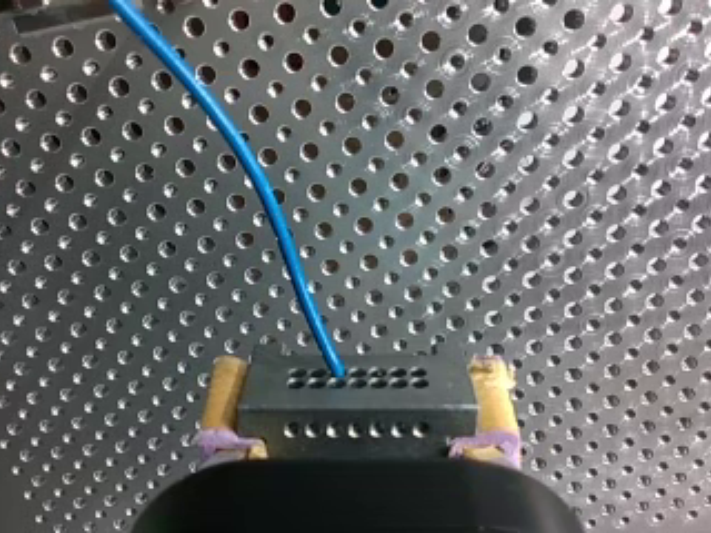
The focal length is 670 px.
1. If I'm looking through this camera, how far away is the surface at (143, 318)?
approximately 353 mm
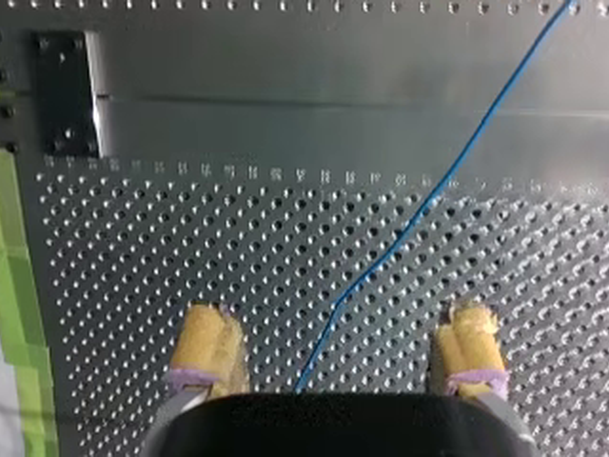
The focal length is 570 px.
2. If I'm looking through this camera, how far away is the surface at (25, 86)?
approximately 484 mm
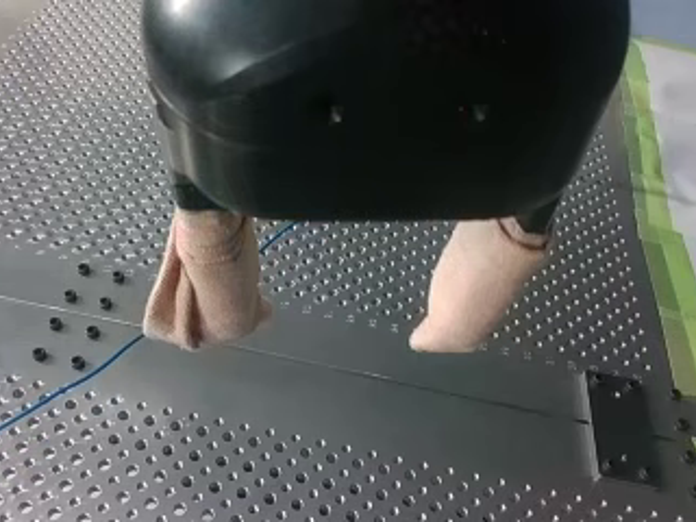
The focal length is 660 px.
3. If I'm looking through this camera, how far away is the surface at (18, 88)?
approximately 707 mm
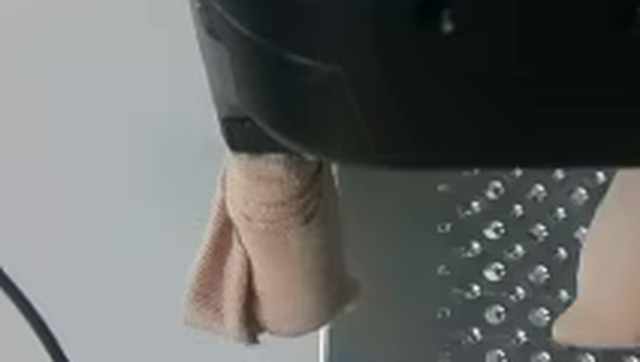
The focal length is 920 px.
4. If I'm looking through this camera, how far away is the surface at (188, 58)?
approximately 458 mm
